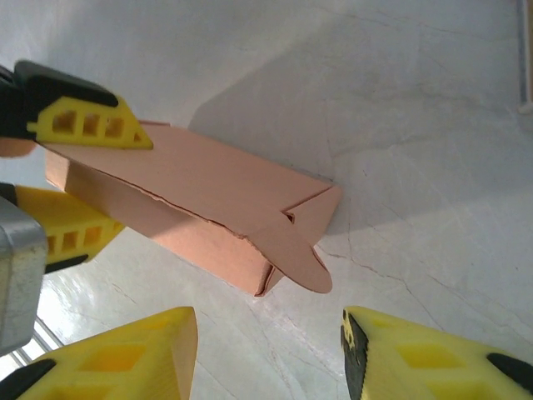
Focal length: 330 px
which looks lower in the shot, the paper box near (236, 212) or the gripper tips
the gripper tips

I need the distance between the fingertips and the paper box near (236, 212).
~4.3 centimeters

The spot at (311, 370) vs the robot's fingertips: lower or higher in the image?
lower

